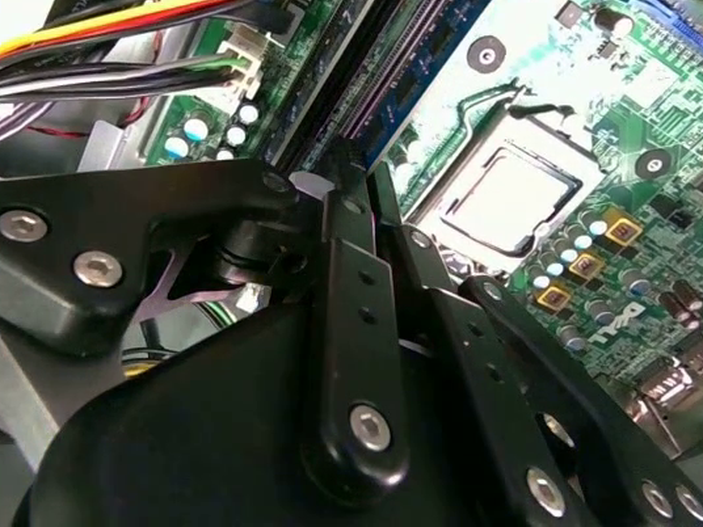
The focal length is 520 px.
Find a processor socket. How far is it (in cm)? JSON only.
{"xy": [521, 176], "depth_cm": 17.8}
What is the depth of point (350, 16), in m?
0.145
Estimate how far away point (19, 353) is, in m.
0.067
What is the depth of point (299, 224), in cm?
11.3
